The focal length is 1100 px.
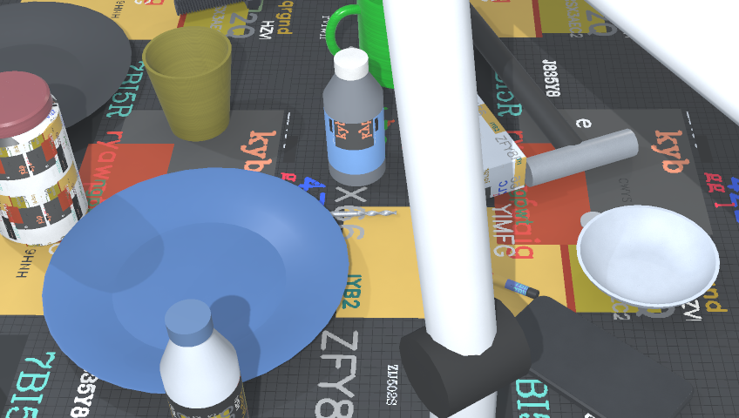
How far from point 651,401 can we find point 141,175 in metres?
0.516

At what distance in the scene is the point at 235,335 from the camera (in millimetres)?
900

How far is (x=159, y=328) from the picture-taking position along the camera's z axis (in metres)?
0.909

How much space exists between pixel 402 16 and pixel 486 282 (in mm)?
164

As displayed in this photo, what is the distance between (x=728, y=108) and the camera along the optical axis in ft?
1.083

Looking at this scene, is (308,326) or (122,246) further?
(122,246)

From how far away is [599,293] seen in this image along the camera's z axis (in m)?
0.924

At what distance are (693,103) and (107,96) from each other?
0.587m

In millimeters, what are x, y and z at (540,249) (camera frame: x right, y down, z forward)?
(150, 36, 963)

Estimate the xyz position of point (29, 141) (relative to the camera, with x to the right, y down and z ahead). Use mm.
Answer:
(-280, -56, 904)

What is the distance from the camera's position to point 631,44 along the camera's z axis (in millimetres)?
1173

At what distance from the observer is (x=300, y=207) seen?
987 mm

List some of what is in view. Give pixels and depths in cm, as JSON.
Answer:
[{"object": "bottle", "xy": [200, 366], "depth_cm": 72.1}, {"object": "bowl", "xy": [647, 256], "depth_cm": 94.7}, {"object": "plate", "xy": [202, 252], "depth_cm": 96.9}, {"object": "cup", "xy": [193, 96], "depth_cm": 103.5}]

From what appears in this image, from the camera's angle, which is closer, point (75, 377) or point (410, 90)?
point (410, 90)

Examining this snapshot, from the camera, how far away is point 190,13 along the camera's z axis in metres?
1.247

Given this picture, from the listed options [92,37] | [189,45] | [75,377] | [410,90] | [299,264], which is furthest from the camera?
[92,37]

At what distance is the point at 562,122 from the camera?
1.046 metres

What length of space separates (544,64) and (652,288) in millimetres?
325
